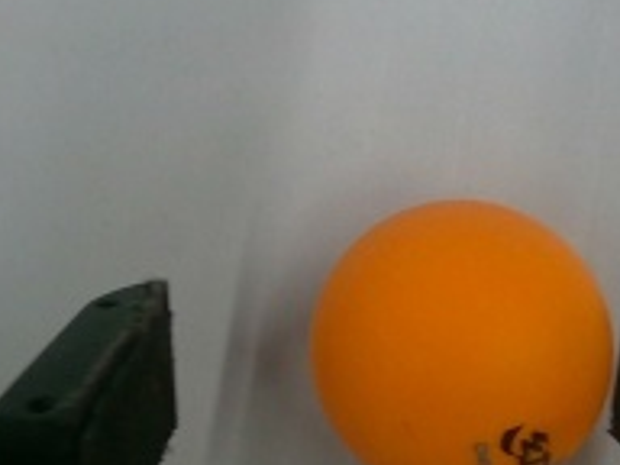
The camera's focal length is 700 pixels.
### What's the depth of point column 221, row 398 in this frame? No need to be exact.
12 centimetres

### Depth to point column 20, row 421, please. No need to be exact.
6 centimetres

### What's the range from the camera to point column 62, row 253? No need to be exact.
13 centimetres

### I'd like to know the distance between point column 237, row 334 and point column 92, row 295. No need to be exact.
3 centimetres

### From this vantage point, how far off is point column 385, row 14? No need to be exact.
13 centimetres

